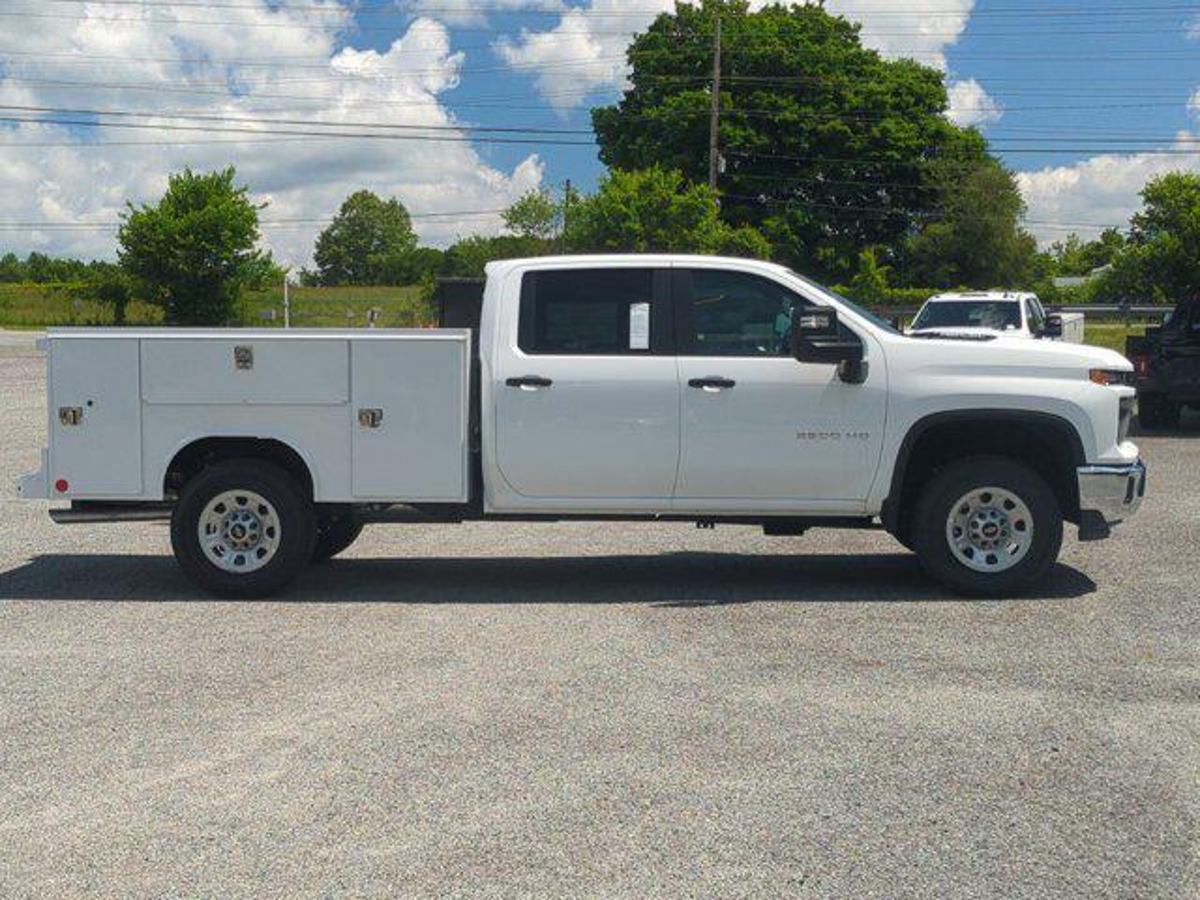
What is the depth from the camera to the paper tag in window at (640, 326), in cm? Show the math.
Edges: (640, 302), (640, 350)
Real size parallel to the image plane ≈ 29.2 cm
Apparent size = 350 − 302 = 48 px
Focal length ≈ 1310 px
Distance = focal length × real size / apparent size = 1310 × 29.2 / 48 = 796.9 cm
